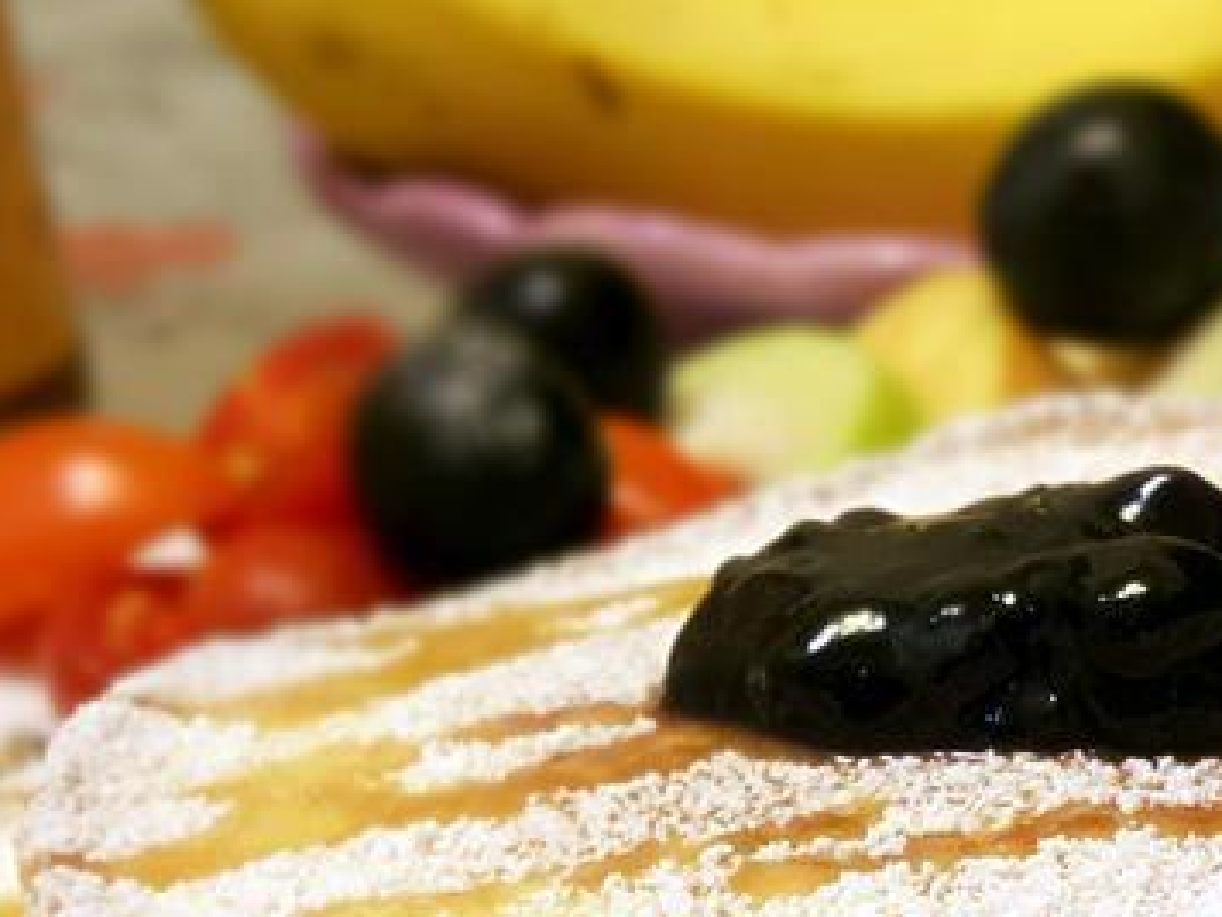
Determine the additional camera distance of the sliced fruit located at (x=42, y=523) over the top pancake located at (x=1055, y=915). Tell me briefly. The sliced fruit located at (x=42, y=523) is 12.2 cm farther back.
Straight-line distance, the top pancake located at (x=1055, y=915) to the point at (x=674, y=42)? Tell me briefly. Roughly 19.5 cm.
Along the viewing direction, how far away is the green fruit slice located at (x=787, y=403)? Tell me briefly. Close to 33.0 cm.
